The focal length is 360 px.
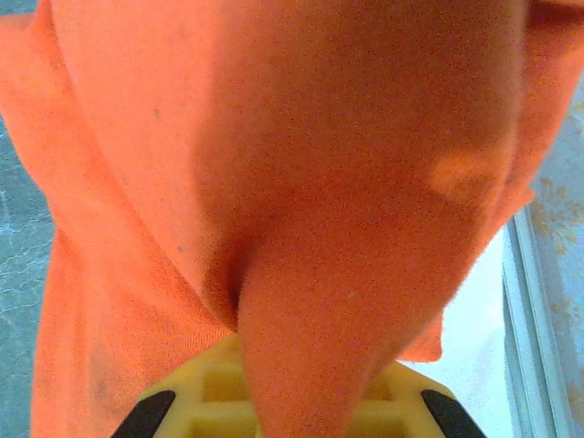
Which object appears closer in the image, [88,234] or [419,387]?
[419,387]

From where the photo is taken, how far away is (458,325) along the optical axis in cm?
21.9

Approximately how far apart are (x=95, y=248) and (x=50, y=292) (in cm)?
3.6

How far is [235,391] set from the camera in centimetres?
7.1

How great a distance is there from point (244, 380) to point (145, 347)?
66 millimetres

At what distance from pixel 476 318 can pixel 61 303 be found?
0.730 ft

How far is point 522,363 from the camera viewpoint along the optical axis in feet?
0.73

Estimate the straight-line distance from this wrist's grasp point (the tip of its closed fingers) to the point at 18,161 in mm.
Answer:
202

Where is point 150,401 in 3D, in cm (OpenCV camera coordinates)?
(-2.5, 3.1, 6.0)

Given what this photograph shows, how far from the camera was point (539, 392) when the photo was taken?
0.23 metres

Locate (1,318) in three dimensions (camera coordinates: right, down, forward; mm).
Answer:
(-160, 56, 193)

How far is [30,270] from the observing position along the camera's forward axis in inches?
7.73

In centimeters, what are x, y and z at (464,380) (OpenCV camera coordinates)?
(10.4, 10.1, 21.7)

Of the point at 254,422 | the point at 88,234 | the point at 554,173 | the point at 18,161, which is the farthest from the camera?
the point at 554,173

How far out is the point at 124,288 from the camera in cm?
12.2

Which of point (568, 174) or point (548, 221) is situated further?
point (548, 221)

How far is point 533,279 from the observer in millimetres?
254

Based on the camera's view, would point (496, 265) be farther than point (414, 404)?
Yes

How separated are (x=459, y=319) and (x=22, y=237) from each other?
0.853ft

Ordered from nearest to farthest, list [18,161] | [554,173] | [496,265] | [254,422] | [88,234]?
[254,422] < [88,234] < [18,161] < [496,265] < [554,173]

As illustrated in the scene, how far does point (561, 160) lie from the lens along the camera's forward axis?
244 mm

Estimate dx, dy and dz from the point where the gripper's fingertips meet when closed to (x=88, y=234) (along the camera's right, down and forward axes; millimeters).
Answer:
(-74, -29, 31)

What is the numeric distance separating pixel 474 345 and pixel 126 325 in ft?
0.66

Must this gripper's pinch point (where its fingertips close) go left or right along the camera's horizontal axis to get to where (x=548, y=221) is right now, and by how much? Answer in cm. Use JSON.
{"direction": "right", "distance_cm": 18.7}

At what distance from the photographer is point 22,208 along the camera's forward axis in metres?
0.20

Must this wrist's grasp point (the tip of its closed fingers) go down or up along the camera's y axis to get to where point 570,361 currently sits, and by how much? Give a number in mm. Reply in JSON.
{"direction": "down", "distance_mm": 67}

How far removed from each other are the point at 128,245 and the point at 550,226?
0.28 meters
